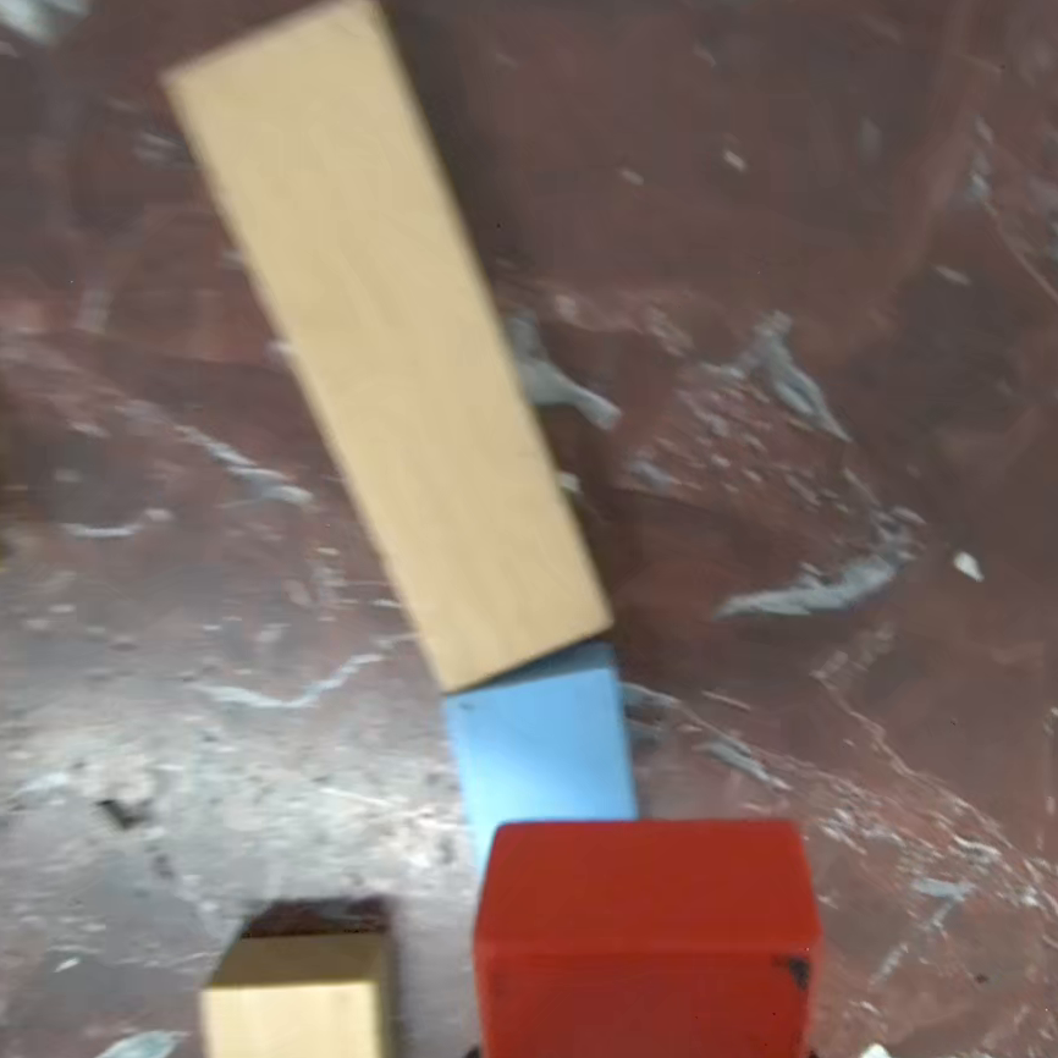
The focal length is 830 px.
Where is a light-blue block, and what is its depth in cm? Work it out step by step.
Pixel: (543, 725)
Edge pixels: (458, 778), (625, 726)
Apparent size = √((625 - 458)² + (778 - 726)²) = 175 px
Physical size ≈ 2.9 cm
Depth = focal length × physical size / apparent size = 830 × 2.9 / 175 = 13.8 cm
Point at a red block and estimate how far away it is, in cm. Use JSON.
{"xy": [648, 932], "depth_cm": 7.0}
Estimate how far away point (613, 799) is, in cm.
14.1
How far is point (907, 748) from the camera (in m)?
0.16
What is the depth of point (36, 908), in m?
0.15
